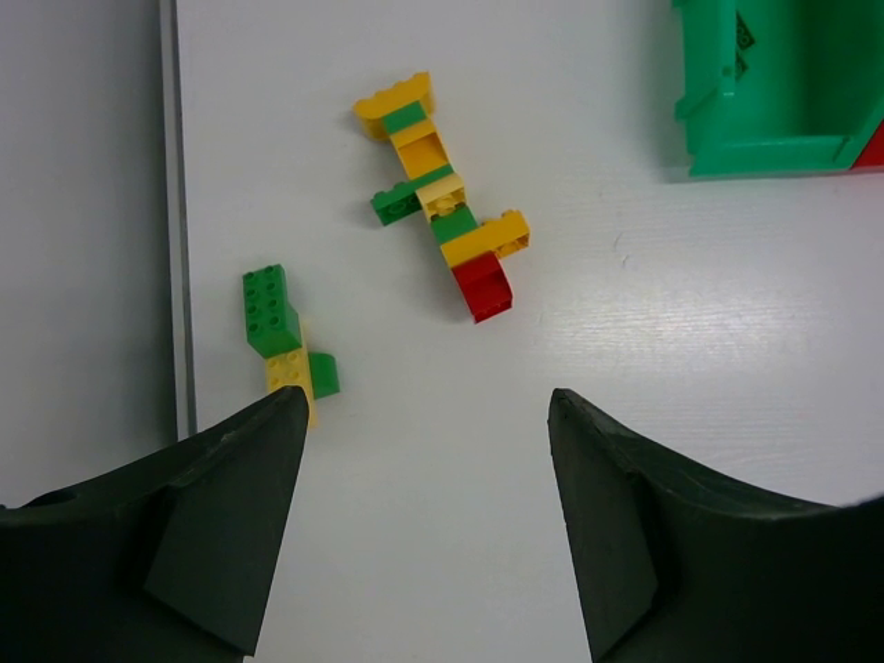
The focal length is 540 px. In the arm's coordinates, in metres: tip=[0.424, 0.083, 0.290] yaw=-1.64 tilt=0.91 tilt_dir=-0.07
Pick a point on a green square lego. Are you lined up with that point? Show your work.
Green square lego: pixel (271, 318)
Where the gripper would land if it went straight down: (442, 367)
Gap right in the picture: about -0.123 m
Gap up in the picture: about 0.039 m
Picture right, in the arm's axes = (cos(yaw), sin(yaw)) = (cos(-1.64), sin(-1.64)) = (-0.069, -0.998)
Picture up, in the arm's axes = (-sin(yaw), cos(yaw)) = (0.998, -0.069)
Move = gap right * picture right + gap up * picture up = -0.123 * (-0.069, -0.998) + 0.039 * (0.998, -0.069) = (0.047, 0.120) m
Goal = tip + move = (0.424, 0.083) + (0.047, 0.120) = (0.471, 0.203) m
Distance to move = sqrt(0.047^2 + 0.120^2) = 0.129 m
Lined up (within 0.02 m)? 0.129 >= 0.02, so no
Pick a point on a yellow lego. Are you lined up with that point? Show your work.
Yellow lego: pixel (409, 90)
Where the gripper would land if it went straight down: (442, 367)
Gap right in the picture: about -0.021 m
Gap up in the picture: about 0.208 m
Picture right, in the arm's axes = (cos(yaw), sin(yaw)) = (cos(-1.64), sin(-1.64)) = (-0.069, -0.998)
Picture up, in the arm's axes = (-sin(yaw), cos(yaw)) = (0.998, -0.069)
Move = gap right * picture right + gap up * picture up = -0.021 * (-0.069, -0.998) + 0.208 * (0.998, -0.069) = (0.209, 0.007) m
Goal = tip + move = (0.424, 0.083) + (0.209, 0.007) = (0.633, 0.090) m
Distance to move = sqrt(0.209^2 + 0.007^2) = 0.209 m
Lined up (within 0.02 m)? 0.209 >= 0.02, so no
